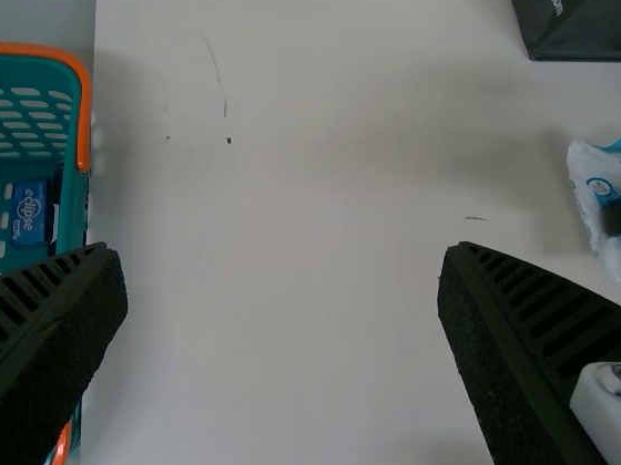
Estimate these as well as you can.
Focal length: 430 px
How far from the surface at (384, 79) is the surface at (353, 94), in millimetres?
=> 42 mm.
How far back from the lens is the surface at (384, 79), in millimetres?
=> 462 mm.
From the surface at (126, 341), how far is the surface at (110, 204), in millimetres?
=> 123 mm.
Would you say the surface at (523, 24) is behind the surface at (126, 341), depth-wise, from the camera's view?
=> Yes.
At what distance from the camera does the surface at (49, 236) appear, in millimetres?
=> 480 mm.
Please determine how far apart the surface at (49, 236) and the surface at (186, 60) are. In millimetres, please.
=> 248 mm.
